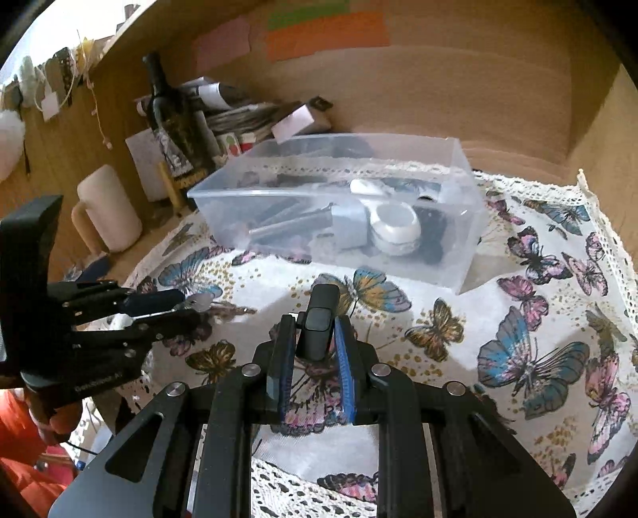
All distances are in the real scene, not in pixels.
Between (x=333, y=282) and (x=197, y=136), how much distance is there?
31.4cm

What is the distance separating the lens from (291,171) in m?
0.35

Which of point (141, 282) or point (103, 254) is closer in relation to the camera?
point (141, 282)

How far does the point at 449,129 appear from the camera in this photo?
0.30 m

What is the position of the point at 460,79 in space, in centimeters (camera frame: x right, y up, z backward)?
(21.7, 27.3, -23.6)

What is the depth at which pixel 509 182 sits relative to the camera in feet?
0.82

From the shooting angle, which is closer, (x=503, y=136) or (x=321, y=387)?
(x=321, y=387)

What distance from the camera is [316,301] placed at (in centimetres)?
13.2

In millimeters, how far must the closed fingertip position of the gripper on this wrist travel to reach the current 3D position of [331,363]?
36

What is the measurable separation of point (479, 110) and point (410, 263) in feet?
1.01

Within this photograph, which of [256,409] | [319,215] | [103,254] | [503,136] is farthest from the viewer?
[103,254]

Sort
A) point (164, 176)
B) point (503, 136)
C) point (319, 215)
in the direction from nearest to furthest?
1. point (319, 215)
2. point (503, 136)
3. point (164, 176)

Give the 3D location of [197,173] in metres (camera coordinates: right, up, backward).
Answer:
(-0.180, 0.141, -0.335)

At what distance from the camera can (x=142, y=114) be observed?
331 millimetres

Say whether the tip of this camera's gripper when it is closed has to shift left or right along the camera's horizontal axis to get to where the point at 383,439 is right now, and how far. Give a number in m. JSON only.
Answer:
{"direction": "right", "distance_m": 0.018}

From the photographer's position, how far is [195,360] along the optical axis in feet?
0.54

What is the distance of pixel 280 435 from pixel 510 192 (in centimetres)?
37.2

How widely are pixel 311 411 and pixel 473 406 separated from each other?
10.0 cm

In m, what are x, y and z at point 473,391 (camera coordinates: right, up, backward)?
(0.098, -0.077, -0.112)

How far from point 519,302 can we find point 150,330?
274 millimetres

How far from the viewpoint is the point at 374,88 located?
0.31 m

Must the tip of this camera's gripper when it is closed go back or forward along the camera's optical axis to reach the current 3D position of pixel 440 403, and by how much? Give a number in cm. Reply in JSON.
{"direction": "back", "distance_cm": 6.8}

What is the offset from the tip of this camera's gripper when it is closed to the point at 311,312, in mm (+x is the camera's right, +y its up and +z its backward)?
(-2, 12, 4)

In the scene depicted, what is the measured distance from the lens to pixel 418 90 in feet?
0.92

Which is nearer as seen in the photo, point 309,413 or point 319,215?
point 309,413

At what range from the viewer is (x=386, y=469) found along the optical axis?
0.133ft

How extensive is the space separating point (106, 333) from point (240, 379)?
113 millimetres
